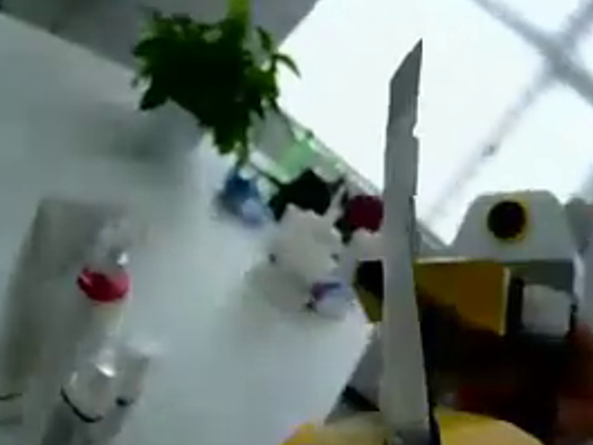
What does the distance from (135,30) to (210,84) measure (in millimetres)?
1989

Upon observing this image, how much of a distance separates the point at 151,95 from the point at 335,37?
5.447ft

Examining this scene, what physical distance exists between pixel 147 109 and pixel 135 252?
0.37m

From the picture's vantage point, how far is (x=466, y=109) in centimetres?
215.7

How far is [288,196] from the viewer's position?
4.235 ft

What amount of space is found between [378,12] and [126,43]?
1470mm

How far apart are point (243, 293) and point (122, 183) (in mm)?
279

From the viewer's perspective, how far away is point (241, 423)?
1.548 feet

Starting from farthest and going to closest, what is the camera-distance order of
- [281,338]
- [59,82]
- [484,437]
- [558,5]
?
[558,5] → [59,82] → [281,338] → [484,437]

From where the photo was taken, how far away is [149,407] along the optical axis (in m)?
0.41

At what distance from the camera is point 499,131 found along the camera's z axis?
6.943 ft

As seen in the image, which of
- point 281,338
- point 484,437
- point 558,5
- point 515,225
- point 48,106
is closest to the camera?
point 484,437

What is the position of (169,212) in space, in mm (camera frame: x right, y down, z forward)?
(-226, -17, 824)

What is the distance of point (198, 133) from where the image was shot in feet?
3.23

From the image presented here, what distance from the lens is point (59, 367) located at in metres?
0.30

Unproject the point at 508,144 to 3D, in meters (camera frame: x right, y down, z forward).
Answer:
(1.013, -0.376, 2.106)

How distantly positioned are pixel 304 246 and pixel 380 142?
1.58m

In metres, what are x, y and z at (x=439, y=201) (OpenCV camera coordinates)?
(0.683, -0.102, 2.213)

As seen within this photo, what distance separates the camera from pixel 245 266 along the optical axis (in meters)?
0.86

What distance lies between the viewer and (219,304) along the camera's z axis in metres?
0.67

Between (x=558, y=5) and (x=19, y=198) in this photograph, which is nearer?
(x=19, y=198)

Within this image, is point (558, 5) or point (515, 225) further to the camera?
point (558, 5)
